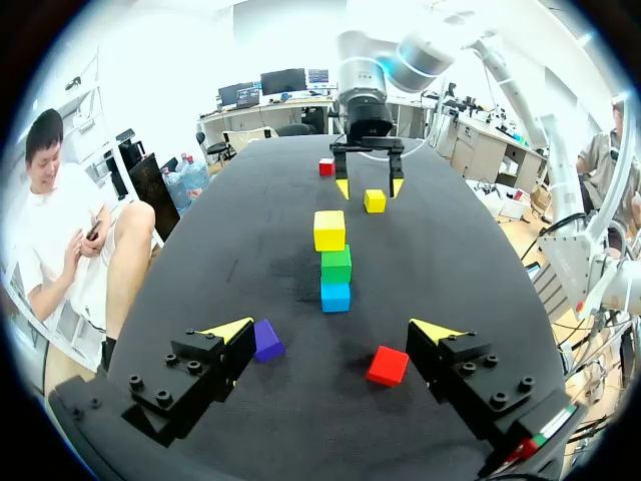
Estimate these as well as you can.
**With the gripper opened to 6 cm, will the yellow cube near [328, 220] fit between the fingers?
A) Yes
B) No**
A)

